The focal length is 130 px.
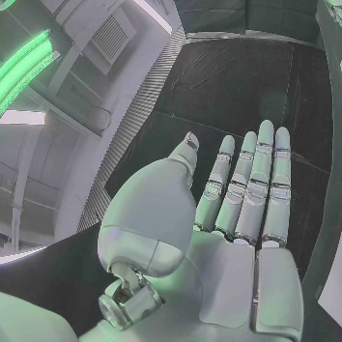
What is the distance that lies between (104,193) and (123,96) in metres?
1.093

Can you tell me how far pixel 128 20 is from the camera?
1.457 meters

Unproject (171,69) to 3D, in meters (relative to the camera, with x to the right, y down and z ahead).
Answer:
(-0.011, -0.823, 1.181)

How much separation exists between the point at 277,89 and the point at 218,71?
0.455m

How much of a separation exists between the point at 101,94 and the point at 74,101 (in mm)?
400

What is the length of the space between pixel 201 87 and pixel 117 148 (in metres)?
0.947

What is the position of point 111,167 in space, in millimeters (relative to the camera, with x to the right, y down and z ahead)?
(-604, -20, 1270)

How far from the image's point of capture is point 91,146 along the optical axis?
5.433 ft

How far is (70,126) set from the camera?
148.1 cm

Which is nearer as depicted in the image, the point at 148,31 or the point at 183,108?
the point at 183,108

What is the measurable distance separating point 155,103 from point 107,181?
0.714m

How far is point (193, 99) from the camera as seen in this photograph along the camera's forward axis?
0.908 m

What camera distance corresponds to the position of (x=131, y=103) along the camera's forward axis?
1423mm

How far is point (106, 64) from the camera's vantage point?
1.579 m

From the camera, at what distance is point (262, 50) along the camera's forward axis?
67.9 centimetres

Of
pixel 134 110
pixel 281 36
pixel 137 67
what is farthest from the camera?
pixel 137 67

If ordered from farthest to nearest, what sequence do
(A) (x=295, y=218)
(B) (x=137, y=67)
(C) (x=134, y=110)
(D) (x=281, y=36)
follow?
(B) (x=137, y=67) > (C) (x=134, y=110) > (D) (x=281, y=36) > (A) (x=295, y=218)

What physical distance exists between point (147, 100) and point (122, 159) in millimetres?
553

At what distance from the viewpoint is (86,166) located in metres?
1.604

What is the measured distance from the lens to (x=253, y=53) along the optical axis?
0.715m

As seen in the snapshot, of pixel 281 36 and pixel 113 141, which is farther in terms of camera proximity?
pixel 113 141

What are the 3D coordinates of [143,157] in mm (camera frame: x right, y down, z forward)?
(-213, -79, 1001)

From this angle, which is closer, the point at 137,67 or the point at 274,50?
the point at 274,50
